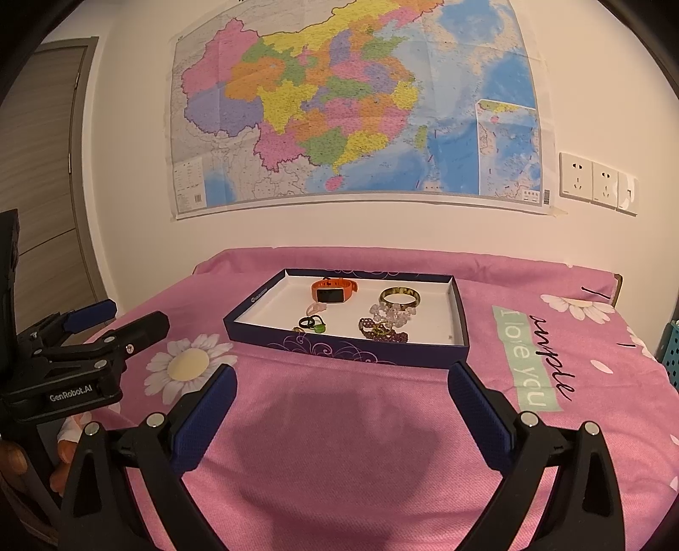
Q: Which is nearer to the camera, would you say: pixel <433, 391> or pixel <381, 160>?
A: Pixel <433, 391>.
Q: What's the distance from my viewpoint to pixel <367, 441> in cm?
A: About 18.5 centimetres.
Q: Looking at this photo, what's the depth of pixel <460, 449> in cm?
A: About 16.4 centimetres.
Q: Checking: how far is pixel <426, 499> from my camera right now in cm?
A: About 13.1 centimetres.
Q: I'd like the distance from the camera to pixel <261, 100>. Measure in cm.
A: About 43.6 centimetres.
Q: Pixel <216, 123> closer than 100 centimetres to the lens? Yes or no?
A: Yes.
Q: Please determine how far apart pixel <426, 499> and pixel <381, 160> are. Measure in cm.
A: About 49.4 centimetres.
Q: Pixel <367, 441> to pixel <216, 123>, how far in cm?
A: About 69.8 centimetres.
